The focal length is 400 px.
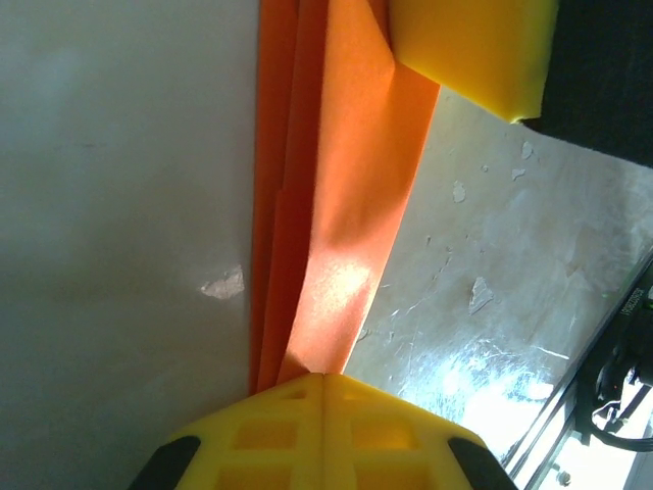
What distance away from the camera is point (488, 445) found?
0.177 metres

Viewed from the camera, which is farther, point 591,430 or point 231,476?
point 591,430

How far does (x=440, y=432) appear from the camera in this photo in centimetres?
6.6

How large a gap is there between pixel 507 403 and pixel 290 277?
15.2 cm

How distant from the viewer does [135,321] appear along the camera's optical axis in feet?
0.215

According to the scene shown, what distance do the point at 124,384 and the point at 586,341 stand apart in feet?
0.930

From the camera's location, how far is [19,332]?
0.181 ft

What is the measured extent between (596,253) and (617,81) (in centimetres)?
21.0

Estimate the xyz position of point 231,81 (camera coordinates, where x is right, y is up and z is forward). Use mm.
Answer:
(-15, 29, 69)

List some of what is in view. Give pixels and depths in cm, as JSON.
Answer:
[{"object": "paper", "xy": [336, 205], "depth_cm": 8.5}]

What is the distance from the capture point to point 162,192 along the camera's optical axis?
0.213 feet

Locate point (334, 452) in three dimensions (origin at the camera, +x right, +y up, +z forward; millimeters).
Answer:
(2, -31, 60)

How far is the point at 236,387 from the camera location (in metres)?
0.081

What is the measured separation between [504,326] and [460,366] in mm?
34

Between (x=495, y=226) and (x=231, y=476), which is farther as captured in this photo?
(x=495, y=226)

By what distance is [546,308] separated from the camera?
0.638ft

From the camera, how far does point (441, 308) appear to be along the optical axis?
12.9 cm

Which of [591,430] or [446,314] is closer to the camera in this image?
[446,314]
